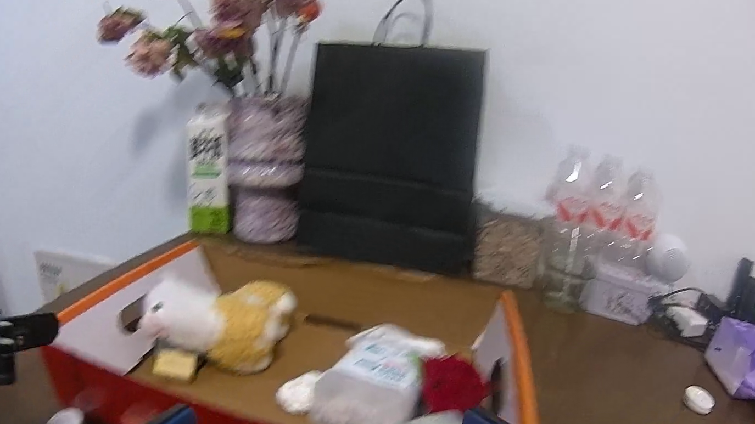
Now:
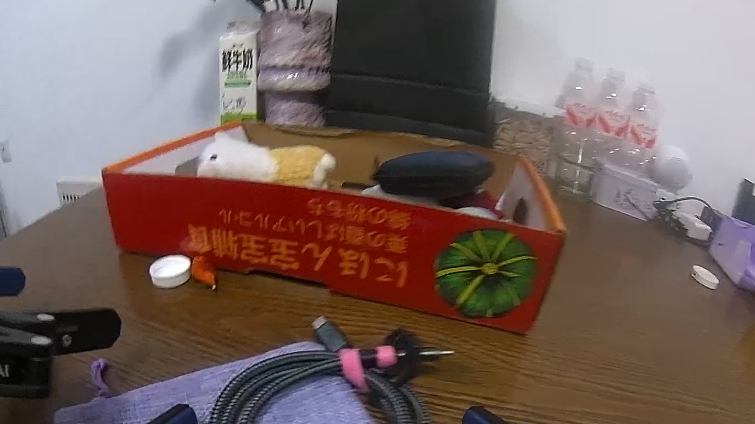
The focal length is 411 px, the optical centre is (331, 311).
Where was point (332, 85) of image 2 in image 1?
[305, 180]
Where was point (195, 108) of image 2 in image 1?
[167, 191]
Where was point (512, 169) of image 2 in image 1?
[491, 309]
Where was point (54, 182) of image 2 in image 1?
[32, 250]
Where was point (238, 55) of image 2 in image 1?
[207, 142]
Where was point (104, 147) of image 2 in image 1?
[77, 223]
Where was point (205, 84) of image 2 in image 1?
[176, 167]
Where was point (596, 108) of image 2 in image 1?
[590, 200]
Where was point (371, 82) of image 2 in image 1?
[345, 180]
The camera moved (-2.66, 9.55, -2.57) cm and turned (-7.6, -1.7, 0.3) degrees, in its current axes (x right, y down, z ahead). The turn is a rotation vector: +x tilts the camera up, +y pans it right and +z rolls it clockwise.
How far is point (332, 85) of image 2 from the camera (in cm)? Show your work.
Same point in image 1: (305, 180)
Lens distortion: too large to triangulate
Depth ≈ 59.1 cm
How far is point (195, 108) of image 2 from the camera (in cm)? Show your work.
Same point in image 1: (167, 191)
Lens distortion: too large to triangulate
Depth ≈ 81.5 cm
